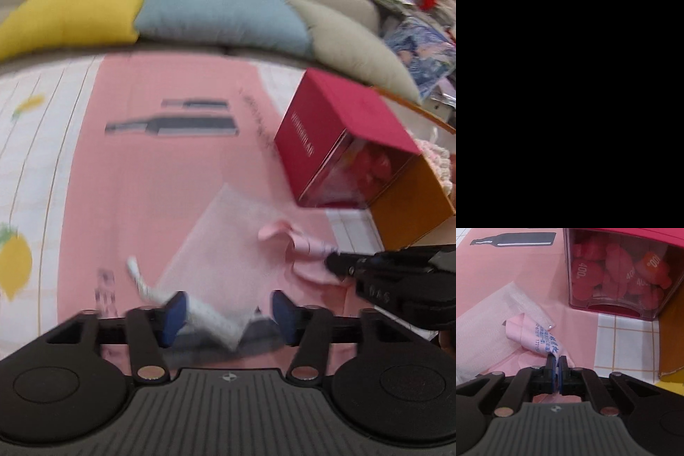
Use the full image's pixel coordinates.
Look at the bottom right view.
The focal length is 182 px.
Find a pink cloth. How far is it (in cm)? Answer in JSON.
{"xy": [533, 336], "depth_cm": 15.0}
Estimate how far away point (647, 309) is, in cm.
19.1
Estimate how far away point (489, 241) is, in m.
0.311
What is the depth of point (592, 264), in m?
0.158
